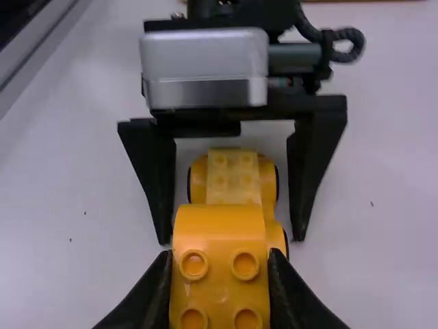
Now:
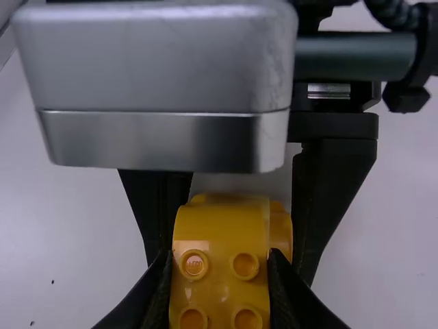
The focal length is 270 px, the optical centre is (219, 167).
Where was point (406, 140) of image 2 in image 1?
hidden
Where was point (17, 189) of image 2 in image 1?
[53, 156]
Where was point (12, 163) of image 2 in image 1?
[48, 139]
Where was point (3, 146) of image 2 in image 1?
[40, 128]
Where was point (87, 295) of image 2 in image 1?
[112, 221]
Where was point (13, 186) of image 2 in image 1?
[50, 154]
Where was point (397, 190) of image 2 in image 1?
[340, 147]
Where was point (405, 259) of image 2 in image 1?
[345, 188]
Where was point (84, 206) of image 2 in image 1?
[107, 165]
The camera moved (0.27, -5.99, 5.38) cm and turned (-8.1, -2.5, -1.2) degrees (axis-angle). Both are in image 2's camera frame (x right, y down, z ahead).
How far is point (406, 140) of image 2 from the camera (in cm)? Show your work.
Same point in image 1: hidden, so can't triangulate
Depth: about 17.8 cm
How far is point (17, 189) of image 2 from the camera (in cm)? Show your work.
Same point in image 1: (53, 156)
Lens distortion: small
Without the rotation = (53, 156) rotated by (8.1, 2.5, 1.2) degrees = (67, 115)
Shift in y = 115 - 189 = -74 px
Pixels from centre = 115 - 167 = -52 px
Depth = (focal length * move down - pixels from centre * move ahead) / shift = (270 * (-5.99) - (-52) * 5.38) / (-74) = (-1617.3 - (-279.76)) / (-74) = -1337.54 / (-74) = 18.1 cm
